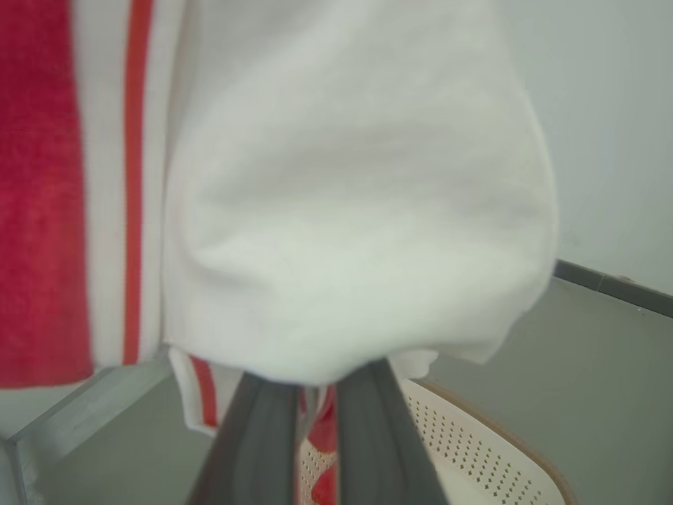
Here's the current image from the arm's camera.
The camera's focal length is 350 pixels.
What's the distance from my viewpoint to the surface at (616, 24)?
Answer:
0.522 m
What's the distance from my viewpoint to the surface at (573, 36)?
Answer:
0.565 m
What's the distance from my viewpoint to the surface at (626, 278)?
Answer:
0.663 m
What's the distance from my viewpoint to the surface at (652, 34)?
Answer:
0.500 m
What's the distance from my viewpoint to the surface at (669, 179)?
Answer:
0.567 m
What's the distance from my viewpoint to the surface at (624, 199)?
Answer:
0.623 m
